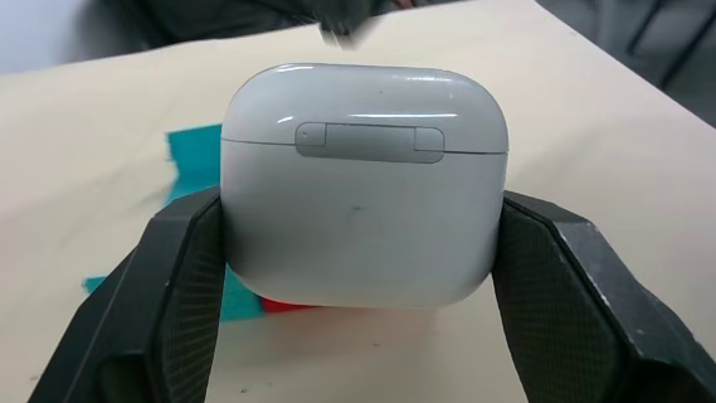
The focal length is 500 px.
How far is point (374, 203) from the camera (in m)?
0.087
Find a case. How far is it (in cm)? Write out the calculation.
Position in the image: (361, 199)
Opposite edges: (220, 180), (503, 192)
Size in the image = √((503 - 220)² + (192 - 180)²) = 283 px
Real size ≈ 5.2 cm
Distance from the camera = focal length × real size / size in the image = 500 × 5.2 / 283 = 9.2 cm
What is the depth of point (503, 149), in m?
0.087
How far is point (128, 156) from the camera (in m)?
0.432
